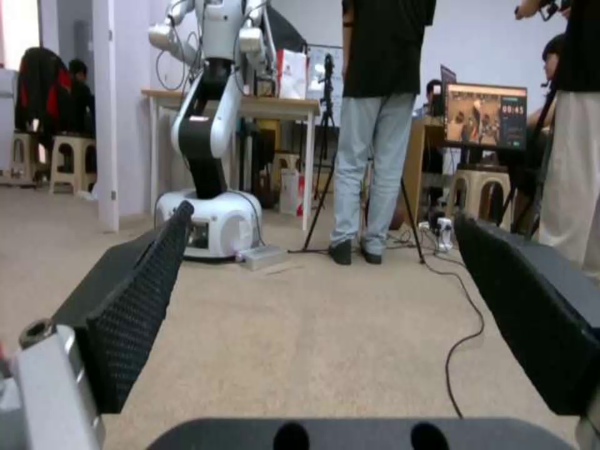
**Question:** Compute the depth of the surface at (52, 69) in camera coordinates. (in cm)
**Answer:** About 313.6 centimetres.

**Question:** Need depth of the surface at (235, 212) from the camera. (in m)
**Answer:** About 1.442 metres.

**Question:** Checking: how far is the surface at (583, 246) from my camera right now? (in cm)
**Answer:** About 126.0 centimetres.

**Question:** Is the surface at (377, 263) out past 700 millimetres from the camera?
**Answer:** Yes.

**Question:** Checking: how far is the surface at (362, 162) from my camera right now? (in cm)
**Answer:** About 156.9 centimetres.

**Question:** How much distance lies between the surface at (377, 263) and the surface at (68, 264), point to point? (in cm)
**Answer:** About 145.8 centimetres.

